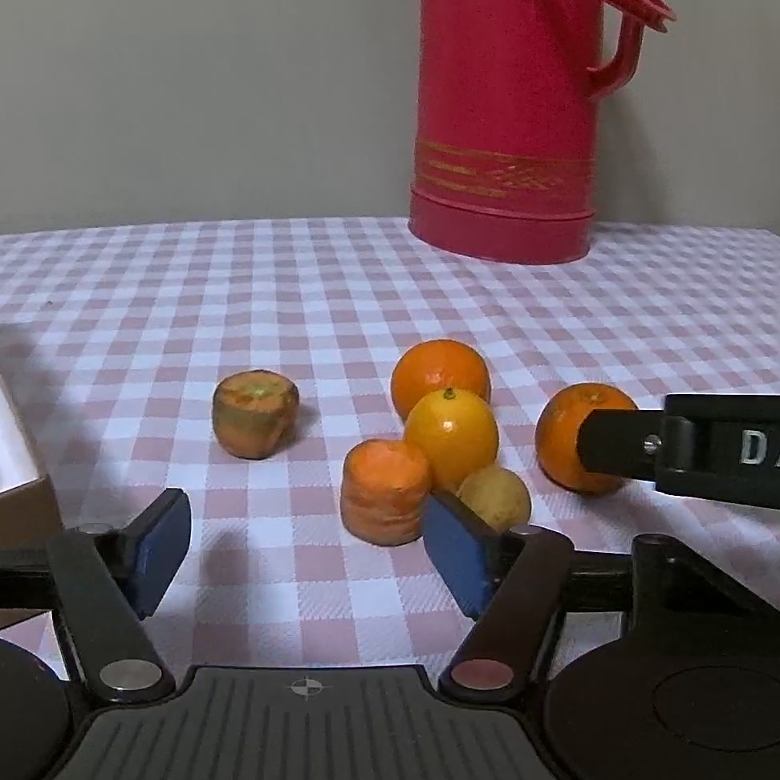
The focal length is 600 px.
Tell me if the greenish-brown chunk at (x=256, y=413) is wider than 0.07 m. No
which one is more distant the small yellowish fruit at (x=496, y=497) or the greenish-brown chunk at (x=256, y=413) The greenish-brown chunk
Camera-to-yellow-orange fruit at (x=451, y=440) range? Give it in meters. 0.186 m
Please report the distance between the lens and the orange chunk at (x=385, y=491). Give it in meters. 0.174 m
Out of the brown box and the tall red thermos, which one is the farther away? The tall red thermos
